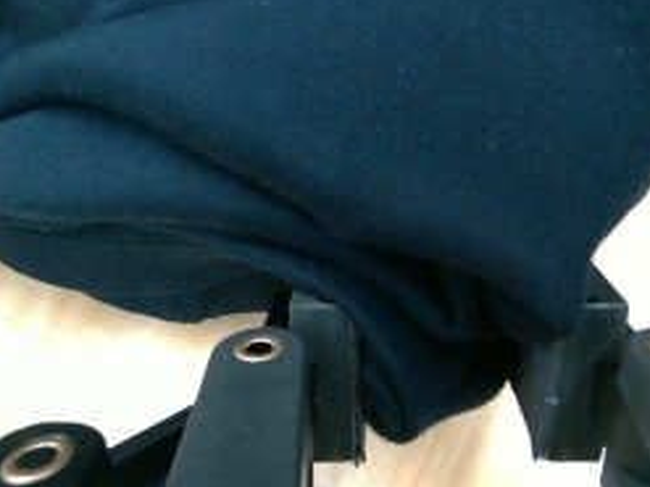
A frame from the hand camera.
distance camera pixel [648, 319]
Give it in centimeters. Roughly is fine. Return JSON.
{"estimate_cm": 13}
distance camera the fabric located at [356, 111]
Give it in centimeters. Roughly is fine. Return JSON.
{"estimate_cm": 7}
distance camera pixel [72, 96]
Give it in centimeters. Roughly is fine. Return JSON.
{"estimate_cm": 8}
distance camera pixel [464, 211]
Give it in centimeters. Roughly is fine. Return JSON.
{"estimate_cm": 7}
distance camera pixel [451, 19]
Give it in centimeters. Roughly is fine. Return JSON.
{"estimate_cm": 7}
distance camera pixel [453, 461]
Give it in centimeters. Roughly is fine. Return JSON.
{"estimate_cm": 13}
